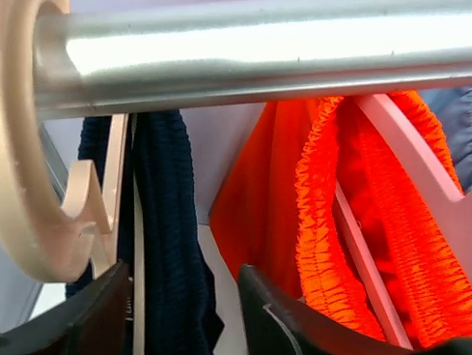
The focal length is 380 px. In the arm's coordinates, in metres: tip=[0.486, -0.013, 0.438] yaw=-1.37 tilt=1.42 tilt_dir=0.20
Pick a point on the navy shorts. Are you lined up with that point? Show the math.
Navy shorts: at (170, 281)
Spot straight below the gripper: (185, 275)
Offset right in the image ~ -0.008 m
Offset up in the image ~ 0.006 m
Image right, in the arm's axes = (cos(yaw), sin(yaw)) = (cos(-1.37), sin(-1.37)) = (0.199, -0.980)
Image up, in the arm's axes = (-sin(yaw), cos(yaw)) = (0.980, 0.199)
Move = offset right * image right + offset up * image up = -0.008 * (0.199, -0.980) + 0.006 * (0.980, 0.199) = (0.004, 0.009) m
Target = tip + move = (0.486, -0.013) + (0.004, 0.009) = (0.490, -0.004) m
Length of the move = sqrt(0.004**2 + 0.009**2) = 0.010 m
Lined up (within 0.02 m)? 0.010 < 0.02, so yes
